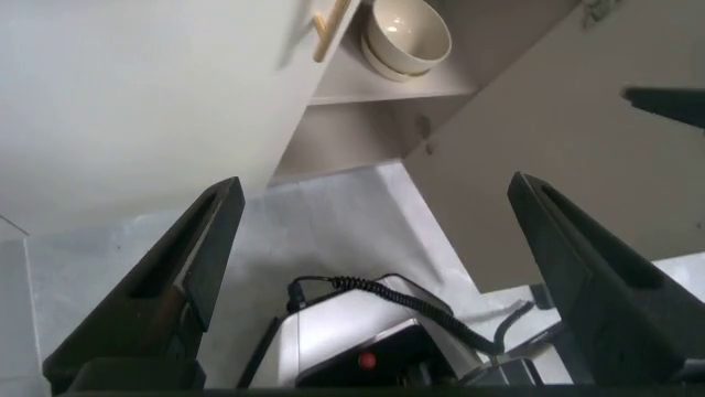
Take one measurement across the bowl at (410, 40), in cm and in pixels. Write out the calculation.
Actual span ≈ 15.5 cm
Edge pixels: (361, 40), (451, 40)
Apparent span = 451 - 361 = 90 px
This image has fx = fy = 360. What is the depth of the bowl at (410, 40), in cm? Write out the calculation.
Distance = focal length · actual span / apparent span = 360 · 15.5 / 90 = 62.0 cm
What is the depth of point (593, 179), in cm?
58.4
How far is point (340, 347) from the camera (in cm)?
59.2
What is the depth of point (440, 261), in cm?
101.9
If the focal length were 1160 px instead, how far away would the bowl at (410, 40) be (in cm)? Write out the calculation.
Distance = focal length · actual span / apparent span = 1160 · 15.5 / 90 = 199.8 cm
